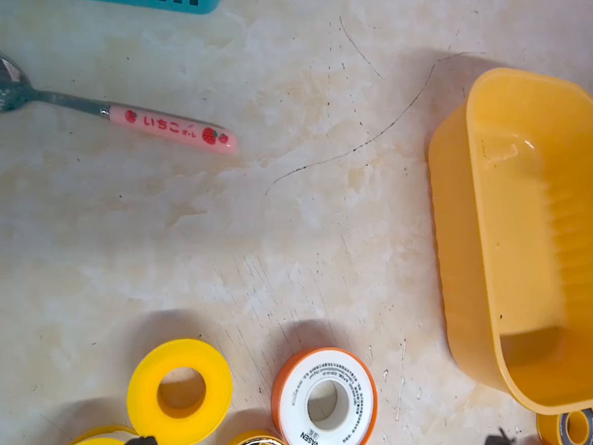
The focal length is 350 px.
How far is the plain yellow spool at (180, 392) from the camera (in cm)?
19.8
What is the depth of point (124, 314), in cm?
21.7
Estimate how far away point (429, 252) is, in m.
0.297
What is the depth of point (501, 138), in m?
0.333
